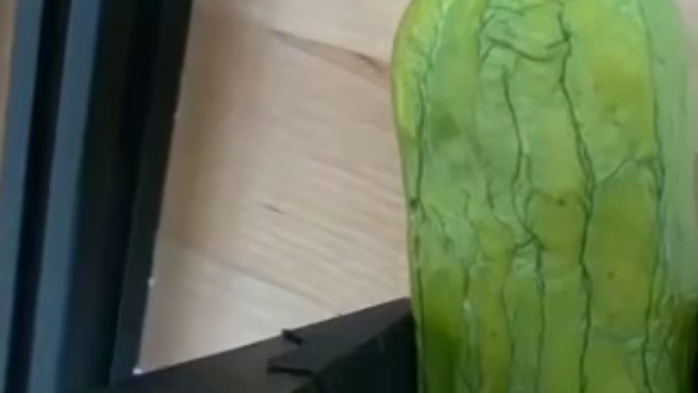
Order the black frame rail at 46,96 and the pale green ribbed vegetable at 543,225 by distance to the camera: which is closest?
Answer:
The pale green ribbed vegetable
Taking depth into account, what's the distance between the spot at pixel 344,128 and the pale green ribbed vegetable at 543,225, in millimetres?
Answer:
About 52 mm
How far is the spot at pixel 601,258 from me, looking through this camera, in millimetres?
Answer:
About 80 mm
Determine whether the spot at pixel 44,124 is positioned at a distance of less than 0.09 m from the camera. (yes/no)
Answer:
No
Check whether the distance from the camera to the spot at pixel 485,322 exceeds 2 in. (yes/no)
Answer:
Yes
